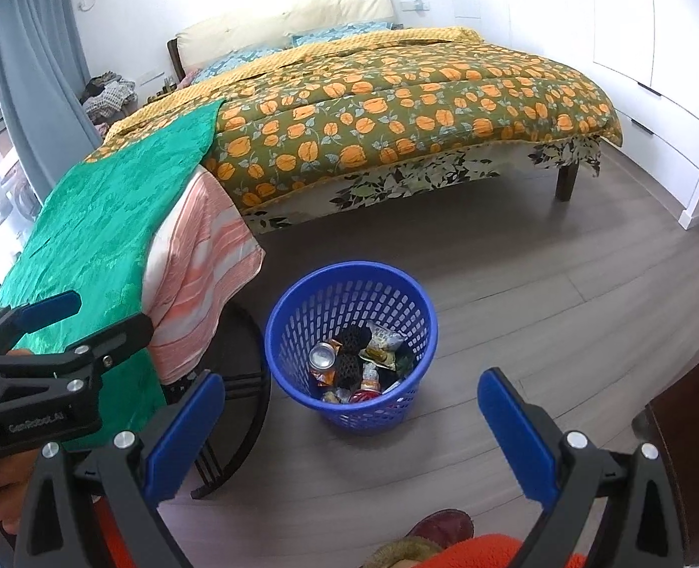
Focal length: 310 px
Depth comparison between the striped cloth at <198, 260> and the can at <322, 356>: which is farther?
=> the can
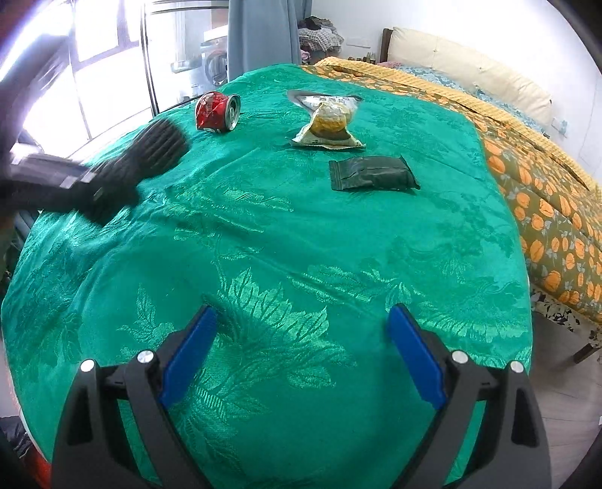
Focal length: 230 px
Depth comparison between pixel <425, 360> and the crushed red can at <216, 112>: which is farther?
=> the crushed red can at <216, 112>
